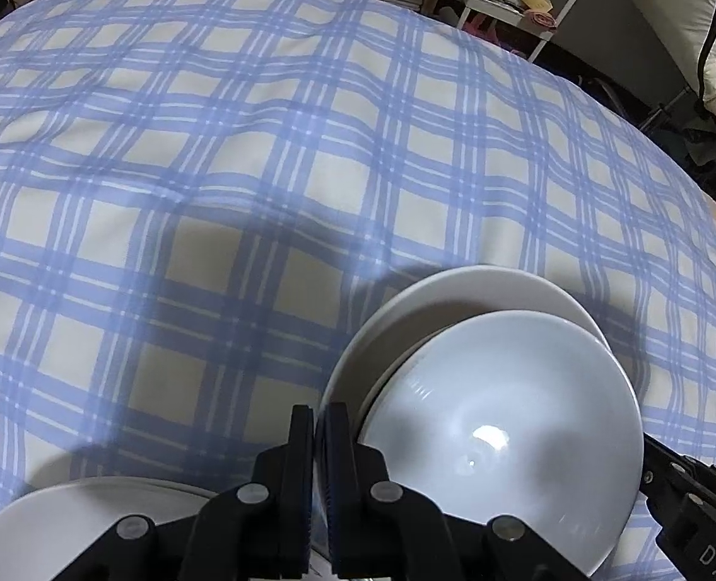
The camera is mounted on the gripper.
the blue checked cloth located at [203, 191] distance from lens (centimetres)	17
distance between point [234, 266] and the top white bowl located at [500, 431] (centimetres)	13
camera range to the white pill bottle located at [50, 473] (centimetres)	White pill bottle not visible
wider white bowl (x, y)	[456, 292]
